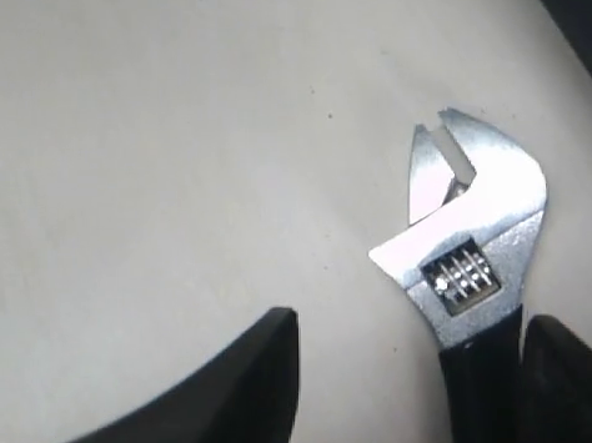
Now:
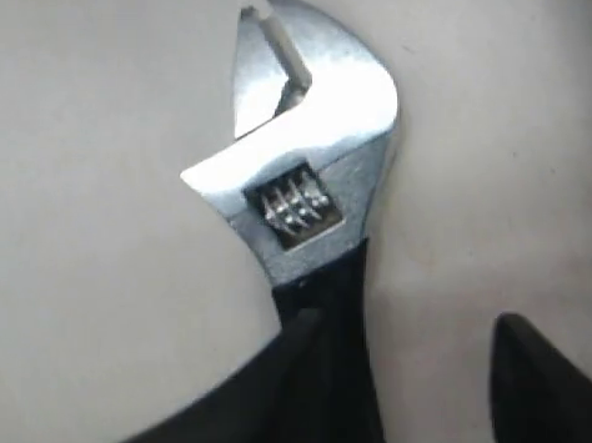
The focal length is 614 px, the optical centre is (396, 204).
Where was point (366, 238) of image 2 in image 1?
moved
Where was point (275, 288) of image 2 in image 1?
moved
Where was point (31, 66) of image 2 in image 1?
[89, 127]
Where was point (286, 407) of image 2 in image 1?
on the gripper
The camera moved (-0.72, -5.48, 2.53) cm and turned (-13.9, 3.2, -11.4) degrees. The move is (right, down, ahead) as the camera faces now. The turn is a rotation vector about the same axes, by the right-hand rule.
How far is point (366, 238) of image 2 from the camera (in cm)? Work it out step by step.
Same point in image 1: it moved, so can't triangulate
Depth by eye ≈ 13.9 cm
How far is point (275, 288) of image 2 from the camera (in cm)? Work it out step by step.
Same point in image 1: it moved, so can't triangulate
Depth by eye ≈ 13.8 cm
